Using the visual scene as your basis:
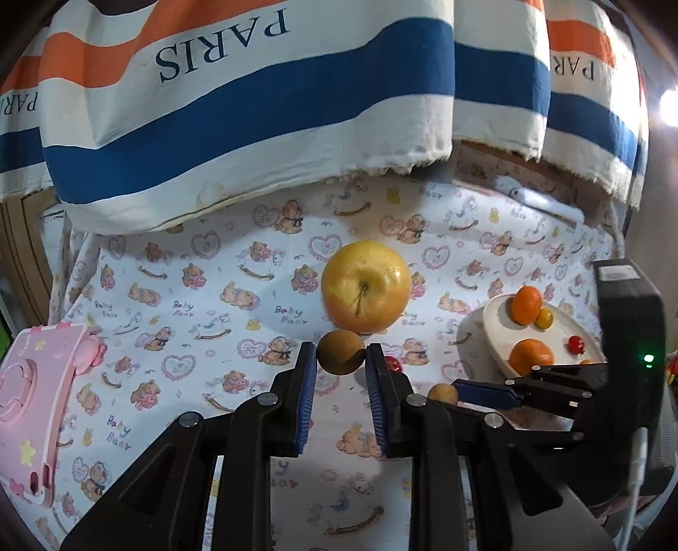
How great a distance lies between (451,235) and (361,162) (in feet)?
0.535

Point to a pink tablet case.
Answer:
(38, 407)

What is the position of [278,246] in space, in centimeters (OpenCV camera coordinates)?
(-6.4, -3.9, 27.5)

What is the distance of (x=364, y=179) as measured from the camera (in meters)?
0.251

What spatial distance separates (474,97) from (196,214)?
11.05 inches

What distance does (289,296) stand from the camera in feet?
0.962

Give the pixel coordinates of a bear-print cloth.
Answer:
(191,322)

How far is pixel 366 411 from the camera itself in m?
0.186

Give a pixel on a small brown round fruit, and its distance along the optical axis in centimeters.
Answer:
(340, 352), 11.6 centimeters

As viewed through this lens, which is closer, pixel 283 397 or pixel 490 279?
pixel 283 397

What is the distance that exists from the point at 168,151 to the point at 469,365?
347 mm

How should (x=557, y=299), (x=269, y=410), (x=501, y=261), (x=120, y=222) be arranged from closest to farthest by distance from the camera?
1. (x=269, y=410)
2. (x=120, y=222)
3. (x=501, y=261)
4. (x=557, y=299)

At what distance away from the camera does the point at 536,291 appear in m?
0.263

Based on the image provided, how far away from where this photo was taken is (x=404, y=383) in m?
0.087

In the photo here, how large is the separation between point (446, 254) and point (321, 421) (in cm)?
23.3

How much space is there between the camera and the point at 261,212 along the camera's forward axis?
0.823 feet

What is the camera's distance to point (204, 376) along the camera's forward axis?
7.74 inches

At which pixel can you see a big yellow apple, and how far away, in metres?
(367, 293), 0.232 metres

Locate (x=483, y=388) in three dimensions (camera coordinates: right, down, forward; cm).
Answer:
(10.5, 7.6, 15.5)

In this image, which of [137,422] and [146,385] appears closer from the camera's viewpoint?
[137,422]

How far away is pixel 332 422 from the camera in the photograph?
0.175m
